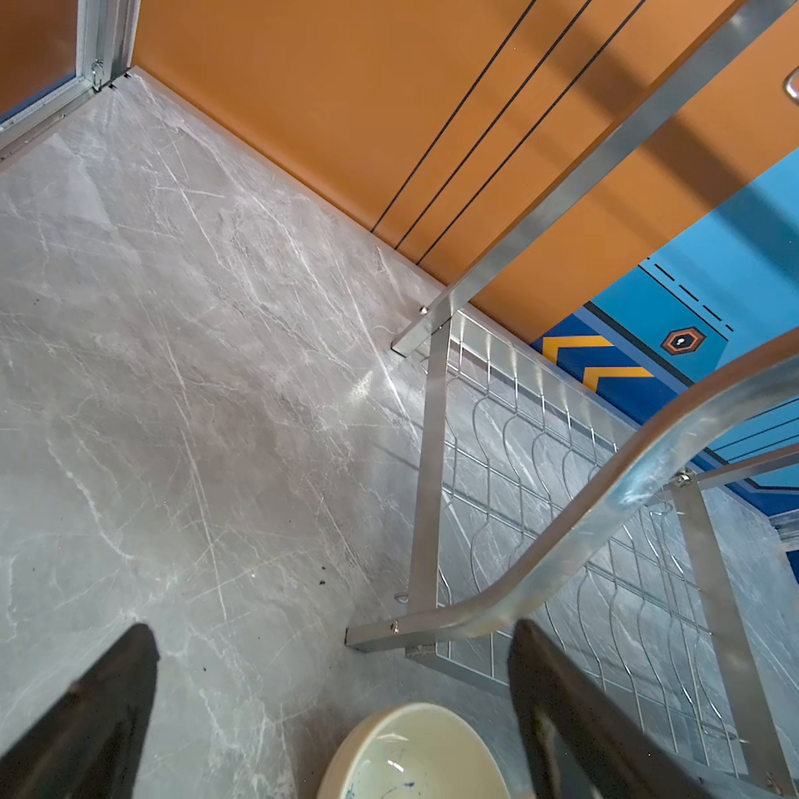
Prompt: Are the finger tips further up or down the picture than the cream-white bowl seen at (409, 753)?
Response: Up.

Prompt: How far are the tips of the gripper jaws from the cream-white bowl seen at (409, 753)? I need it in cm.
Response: Approx. 23 cm.

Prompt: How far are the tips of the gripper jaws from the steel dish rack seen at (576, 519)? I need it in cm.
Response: Approx. 13 cm.

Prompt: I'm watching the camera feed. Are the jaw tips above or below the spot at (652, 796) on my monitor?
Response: Above.

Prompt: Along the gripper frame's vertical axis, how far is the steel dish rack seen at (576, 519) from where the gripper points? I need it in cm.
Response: 4 cm down.

